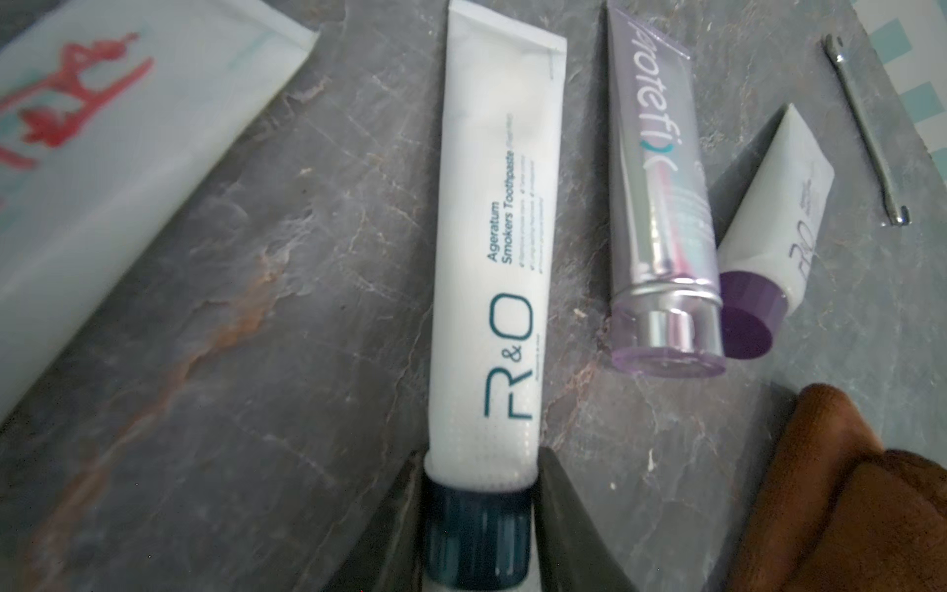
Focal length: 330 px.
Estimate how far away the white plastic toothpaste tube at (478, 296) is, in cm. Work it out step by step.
Physical size: about 3.2 cm
Opposite edges: (434, 295), (548, 300)
Apparent size = sqrt((548 - 434)^2 + (300 - 295)^2) = 114 px
Depth = focal length * physical size / apparent size = 330 * 3.2 / 114 = 9.3 cm
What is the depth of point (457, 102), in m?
0.107
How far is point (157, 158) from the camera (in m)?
0.077
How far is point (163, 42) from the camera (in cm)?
8.1
